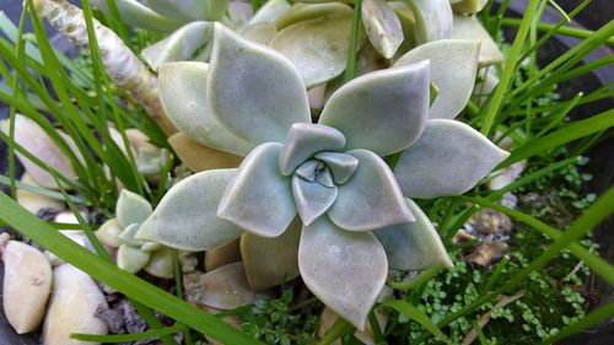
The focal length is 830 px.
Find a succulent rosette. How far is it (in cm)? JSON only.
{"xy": [321, 168], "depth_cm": 25.4}
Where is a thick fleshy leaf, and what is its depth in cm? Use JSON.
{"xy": [254, 89], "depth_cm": 24.1}
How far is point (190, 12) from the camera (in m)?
0.30
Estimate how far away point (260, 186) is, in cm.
23.9
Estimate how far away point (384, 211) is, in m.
0.23
